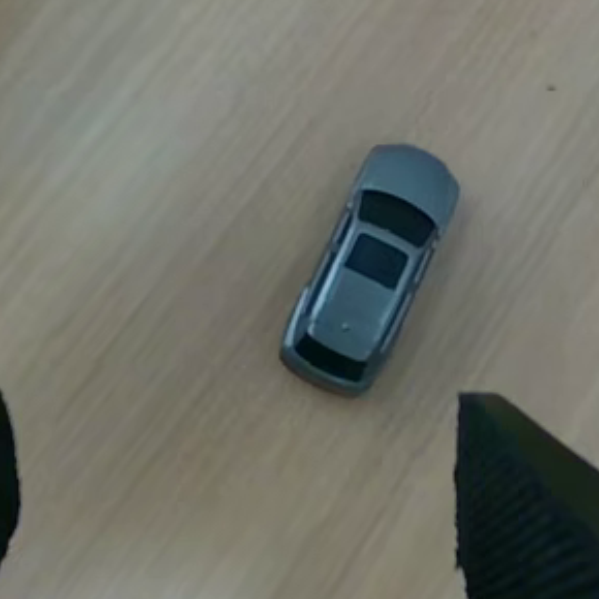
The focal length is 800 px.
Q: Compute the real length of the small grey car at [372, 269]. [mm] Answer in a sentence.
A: The estimate for the length of the small grey car at [372, 269] is 66mm.
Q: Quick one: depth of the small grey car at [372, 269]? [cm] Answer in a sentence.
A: The estimated depth of the small grey car at [372, 269] from the camera is 19cm.
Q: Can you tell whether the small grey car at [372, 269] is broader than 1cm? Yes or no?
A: yes
